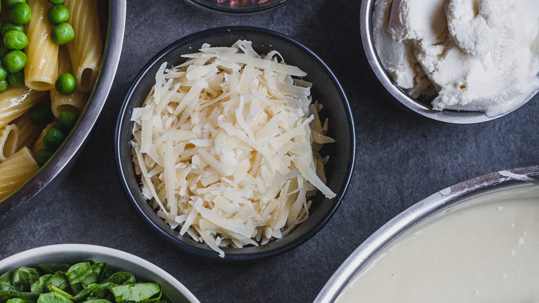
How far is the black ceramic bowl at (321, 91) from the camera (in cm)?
84.8
